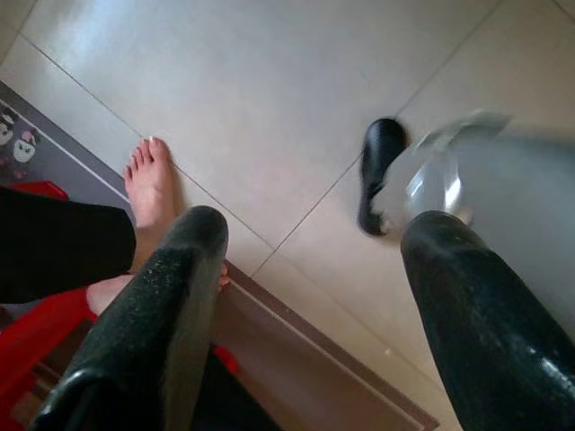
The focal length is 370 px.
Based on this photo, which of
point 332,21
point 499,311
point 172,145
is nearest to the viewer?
point 499,311

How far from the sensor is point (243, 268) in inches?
26.63

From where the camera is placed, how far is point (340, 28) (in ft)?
1.846

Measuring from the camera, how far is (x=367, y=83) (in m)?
0.575

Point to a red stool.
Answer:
[37,332]

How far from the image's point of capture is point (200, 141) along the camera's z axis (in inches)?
24.90

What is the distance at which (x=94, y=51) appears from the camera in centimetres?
61.9

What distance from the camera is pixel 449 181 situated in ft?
0.764

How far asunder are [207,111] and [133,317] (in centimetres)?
59.8

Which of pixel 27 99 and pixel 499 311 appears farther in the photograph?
pixel 27 99

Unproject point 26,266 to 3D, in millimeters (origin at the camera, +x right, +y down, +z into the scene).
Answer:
(-251, 52, 343)

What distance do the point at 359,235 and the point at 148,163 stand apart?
395 millimetres

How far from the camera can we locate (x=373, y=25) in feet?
1.824

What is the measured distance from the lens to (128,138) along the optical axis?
0.649m

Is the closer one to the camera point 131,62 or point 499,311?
point 499,311

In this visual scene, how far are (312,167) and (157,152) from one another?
27.3cm

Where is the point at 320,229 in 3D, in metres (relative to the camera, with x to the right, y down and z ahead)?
(0.052, 0.031, 0.647)

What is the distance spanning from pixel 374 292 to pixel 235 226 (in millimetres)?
278
